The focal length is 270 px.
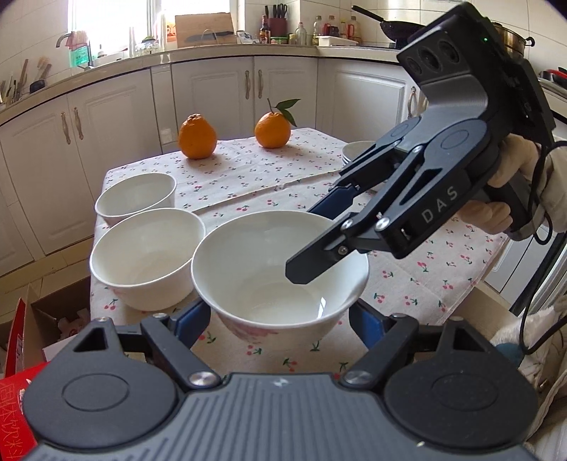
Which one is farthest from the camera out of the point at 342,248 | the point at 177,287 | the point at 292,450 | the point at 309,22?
the point at 309,22

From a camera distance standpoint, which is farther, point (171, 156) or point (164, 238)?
point (171, 156)

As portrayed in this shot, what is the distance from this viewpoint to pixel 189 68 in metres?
0.910

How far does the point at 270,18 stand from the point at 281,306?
1795 millimetres

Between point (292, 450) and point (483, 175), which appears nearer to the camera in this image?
point (292, 450)

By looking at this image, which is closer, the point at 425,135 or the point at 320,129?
the point at 425,135

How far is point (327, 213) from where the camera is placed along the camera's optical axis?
21.6cm

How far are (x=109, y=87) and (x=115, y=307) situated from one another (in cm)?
102.1

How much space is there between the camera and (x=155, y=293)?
186 mm

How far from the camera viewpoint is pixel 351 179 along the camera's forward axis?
8.19 inches

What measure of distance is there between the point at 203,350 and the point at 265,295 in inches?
2.71

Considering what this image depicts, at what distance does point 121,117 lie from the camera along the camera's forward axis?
87.3cm

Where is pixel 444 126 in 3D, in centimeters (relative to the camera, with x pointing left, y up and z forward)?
(-9.7, 6.6, 12.4)

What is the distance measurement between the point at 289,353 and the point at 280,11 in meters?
1.877

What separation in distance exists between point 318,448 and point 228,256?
15.6cm

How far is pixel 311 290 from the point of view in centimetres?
18.6

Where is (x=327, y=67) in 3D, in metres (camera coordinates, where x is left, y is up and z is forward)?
(-0.244, 0.880, 1.140)

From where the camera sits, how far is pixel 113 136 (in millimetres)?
895

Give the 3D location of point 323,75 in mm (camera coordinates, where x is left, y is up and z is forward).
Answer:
(-226, 864, 1194)

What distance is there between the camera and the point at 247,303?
0.583ft

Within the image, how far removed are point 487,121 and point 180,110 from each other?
46.11 inches

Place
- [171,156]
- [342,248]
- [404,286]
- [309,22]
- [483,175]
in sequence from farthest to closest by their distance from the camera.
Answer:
[309,22], [171,156], [404,286], [342,248], [483,175]

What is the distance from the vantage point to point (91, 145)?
0.855m
